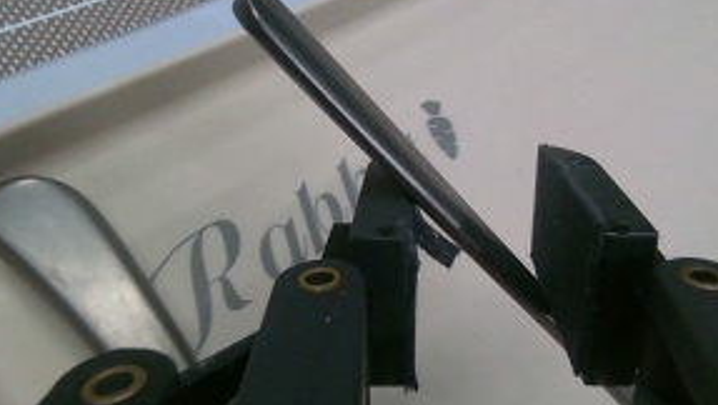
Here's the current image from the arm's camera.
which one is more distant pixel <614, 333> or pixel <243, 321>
Pixel <243, 321>.
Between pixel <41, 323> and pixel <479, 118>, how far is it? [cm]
12.2 cm.
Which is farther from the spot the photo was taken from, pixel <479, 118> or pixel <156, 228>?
Pixel <479, 118>.
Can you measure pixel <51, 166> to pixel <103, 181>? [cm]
1.0 cm.
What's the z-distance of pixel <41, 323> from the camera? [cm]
11.1 cm.
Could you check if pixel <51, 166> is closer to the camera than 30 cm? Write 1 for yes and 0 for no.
1
